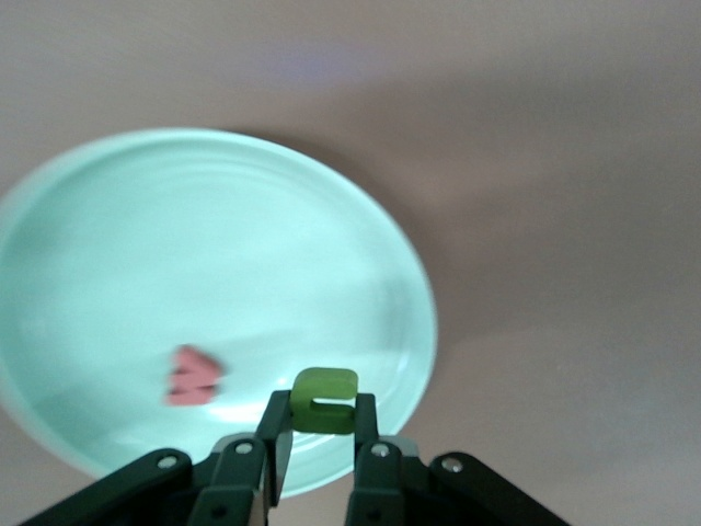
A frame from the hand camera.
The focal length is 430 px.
What's the camera's distance to the green plate at 197,253? [cm] Just the number. 19.1
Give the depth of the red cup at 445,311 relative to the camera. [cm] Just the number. Not visible.
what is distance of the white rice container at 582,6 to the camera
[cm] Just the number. White rice container not found.
Straight-line distance, the point at 87,285 to the point at 550,252? [cm] Just the number. 21.9
